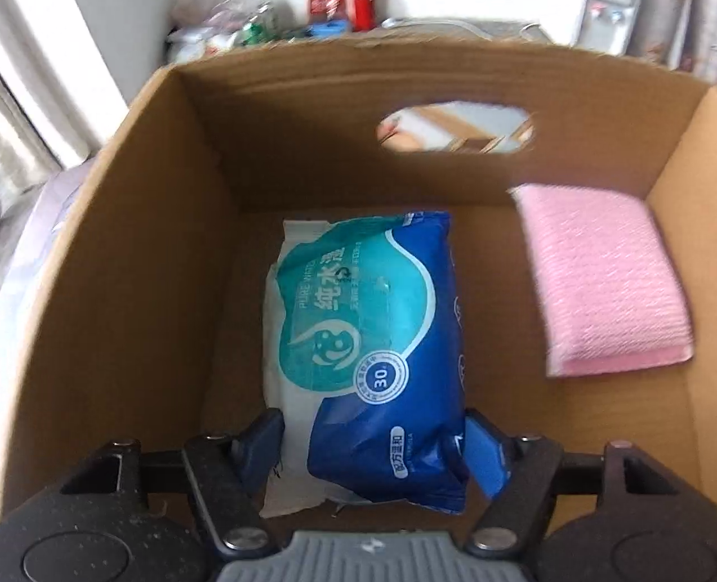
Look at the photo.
The additional distance from the camera to pixel (x=168, y=331), beyond the cardboard box at (x=125, y=272), is 3.0 centimeters.
From where the picture was taken, pixel (x=670, y=413) is about 17.3 centimeters away.
The 3D distance between the pink cloth at (x=601, y=278) and the cardboard box at (x=125, y=272) comes to 22.5 centimeters.
Between pixel (x=250, y=129) and pixel (x=325, y=462), the more distant from the lens is pixel (x=250, y=129).
